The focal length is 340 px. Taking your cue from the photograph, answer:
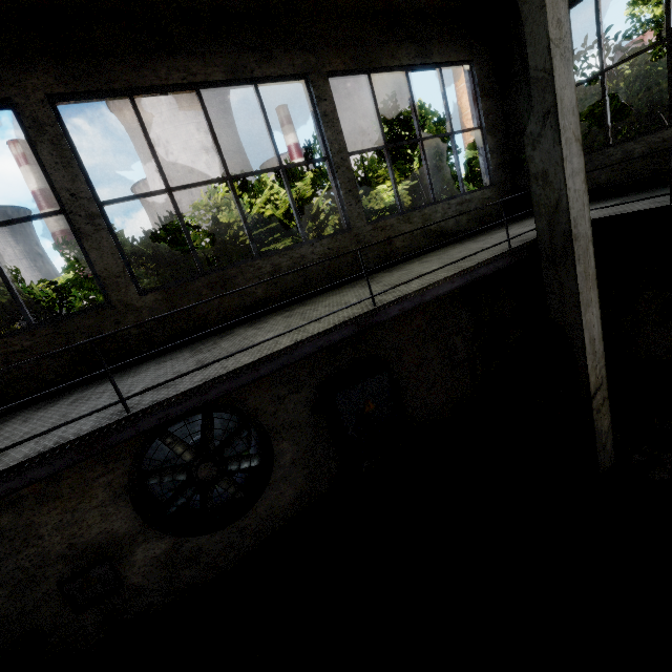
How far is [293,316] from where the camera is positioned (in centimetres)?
481

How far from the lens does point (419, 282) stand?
432cm

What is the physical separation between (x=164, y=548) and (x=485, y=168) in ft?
32.6

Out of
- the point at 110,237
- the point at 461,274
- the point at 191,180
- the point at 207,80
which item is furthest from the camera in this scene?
the point at 191,180

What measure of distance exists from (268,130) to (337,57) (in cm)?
190

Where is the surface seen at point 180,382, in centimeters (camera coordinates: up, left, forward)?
(-45, 149, 322)

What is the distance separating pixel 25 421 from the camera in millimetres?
3648

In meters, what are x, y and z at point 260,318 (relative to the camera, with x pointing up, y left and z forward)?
(0.29, 1.25, 5.58)

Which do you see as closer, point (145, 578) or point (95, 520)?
point (95, 520)

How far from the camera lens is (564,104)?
4.11 m

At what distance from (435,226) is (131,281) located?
581 centimetres

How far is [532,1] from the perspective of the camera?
3.87 m

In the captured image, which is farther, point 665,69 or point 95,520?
point 665,69

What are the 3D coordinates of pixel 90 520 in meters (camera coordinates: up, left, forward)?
(-2.65, 3.53, 4.84)

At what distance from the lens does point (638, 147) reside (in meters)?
6.09

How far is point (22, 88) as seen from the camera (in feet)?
13.4

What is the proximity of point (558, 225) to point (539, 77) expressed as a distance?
5.89 ft

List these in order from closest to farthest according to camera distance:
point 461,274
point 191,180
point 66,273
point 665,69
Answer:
point 461,274
point 665,69
point 66,273
point 191,180

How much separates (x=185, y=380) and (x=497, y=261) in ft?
14.0

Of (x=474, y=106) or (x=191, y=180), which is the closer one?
(x=474, y=106)

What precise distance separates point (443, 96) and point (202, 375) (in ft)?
24.8

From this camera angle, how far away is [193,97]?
2496 inches

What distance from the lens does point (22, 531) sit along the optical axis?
450 cm
